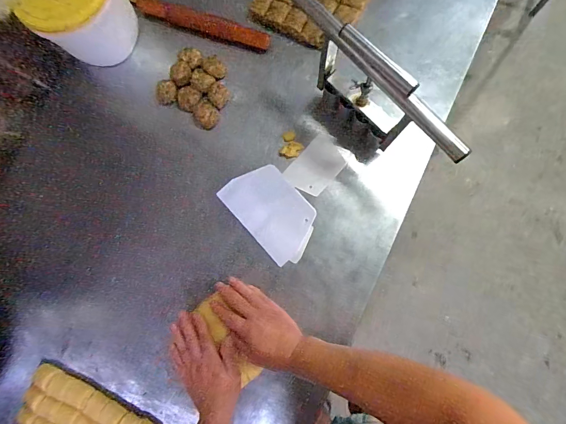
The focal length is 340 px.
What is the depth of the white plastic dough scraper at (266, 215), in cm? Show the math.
Edge pixels: (231, 179), (300, 258)
Actual span ≈ 20.0 cm
Span in pixels = √((300 - 231)² + (258 - 179)²) = 105 px
Depth = focal length · actual span / span in pixels = 340 · 20.0 / 105 = 64.8 cm
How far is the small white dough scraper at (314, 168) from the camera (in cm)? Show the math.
Edge pixels: (333, 139), (291, 184)
Actual span ≈ 11.9 cm
Span in pixels = √((333 - 291)² + (184 - 139)²) = 62 px
Depth = focal length · actual span / span in pixels = 340 · 11.9 / 62 = 65.3 cm
